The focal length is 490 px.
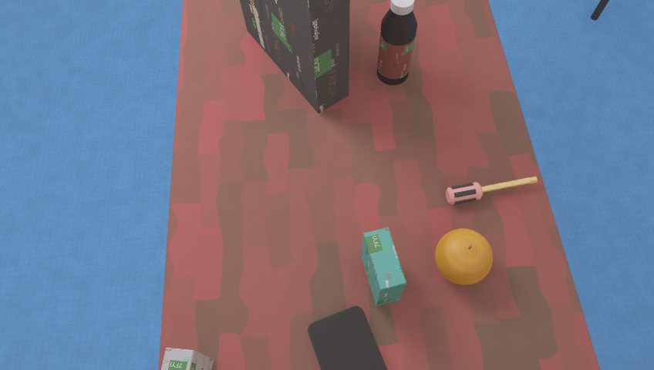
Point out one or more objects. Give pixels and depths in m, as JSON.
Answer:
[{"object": "screwdriver", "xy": [478, 190], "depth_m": 0.639}, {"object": "bottle", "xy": [396, 42], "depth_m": 0.662}, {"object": "box", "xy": [382, 267], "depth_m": 0.536}]

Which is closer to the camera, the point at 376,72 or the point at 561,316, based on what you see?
the point at 561,316

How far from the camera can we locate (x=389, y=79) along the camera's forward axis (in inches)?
28.87

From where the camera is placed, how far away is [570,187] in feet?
5.451

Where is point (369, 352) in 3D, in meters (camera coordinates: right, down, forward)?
(0.049, 0.196, 0.571)

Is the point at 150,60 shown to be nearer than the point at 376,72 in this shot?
No

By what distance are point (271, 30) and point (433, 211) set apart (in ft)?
1.118

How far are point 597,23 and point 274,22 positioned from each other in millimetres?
1797

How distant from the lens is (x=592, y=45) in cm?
192.1

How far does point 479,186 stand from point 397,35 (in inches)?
8.96

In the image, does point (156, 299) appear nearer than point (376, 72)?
No

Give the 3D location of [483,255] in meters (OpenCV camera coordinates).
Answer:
(0.181, 0.082, 0.565)

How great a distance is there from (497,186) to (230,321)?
0.384m

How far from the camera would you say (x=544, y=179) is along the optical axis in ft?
5.507

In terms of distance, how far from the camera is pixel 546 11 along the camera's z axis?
2.005 m

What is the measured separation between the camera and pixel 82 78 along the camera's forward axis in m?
1.934

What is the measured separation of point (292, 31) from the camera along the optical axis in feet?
2.047

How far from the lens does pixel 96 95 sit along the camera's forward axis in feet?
6.221
